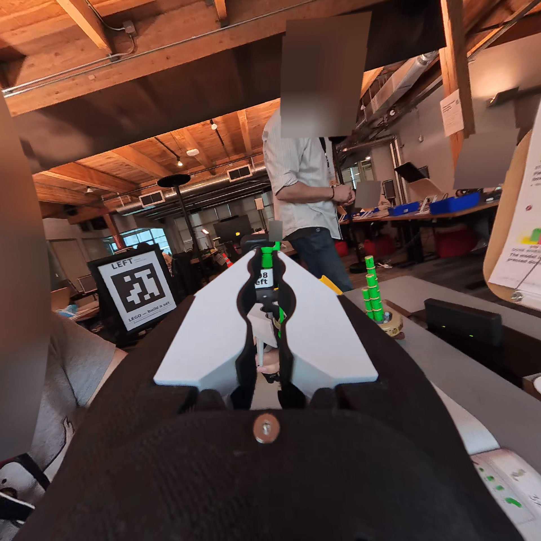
1. camera to the point at [258, 397] longer than camera to the point at [156, 356]? Write 1 for yes and 0 for no.
1
2. depth of the point at [89, 161] relative to the point at [107, 41], how much more
Measure in m.
2.55 m
3. Which would the camera see as farther away: the point at [155, 114] or the point at [132, 153]?
the point at [132, 153]
4. From where this photo was taken, how far away is the point at [420, 53] (m)?
2.51 m
5. How far do you reckon the point at [420, 53] is from the point at [155, 114] (m)?
3.09 m
6. If you stretched a string from the point at [258, 397] straight to the point at [89, 161], how long would it be (m)?
6.42 m
